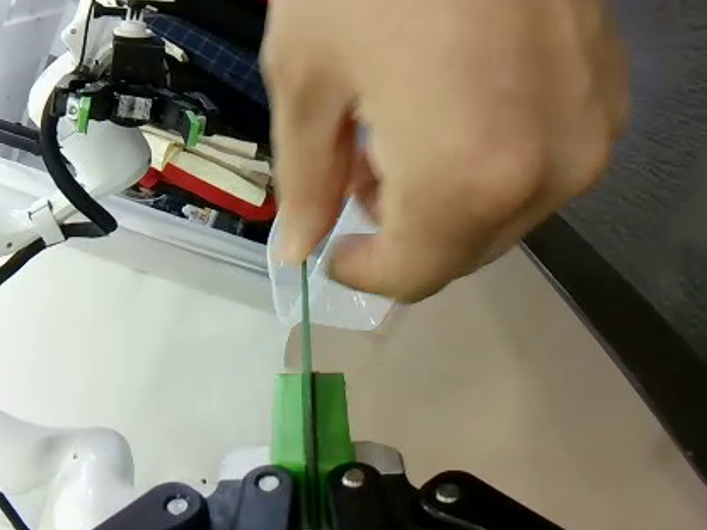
what depth is the spot at pixel (263, 162) at
Answer in feet. 6.0
The spot at pixel (80, 384) is how far from the camera in feet? 6.0
I'm trying to tell which is farther from the camera, the spot at pixel (84, 113) or the spot at pixel (644, 464). spot at pixel (84, 113)
Give me the range from the camera to the spot at pixel (169, 423). Answer in feet. 6.4
Tell me which of the spot at pixel (581, 483) and the spot at pixel (2, 77) sits nearer to the lens. spot at pixel (581, 483)
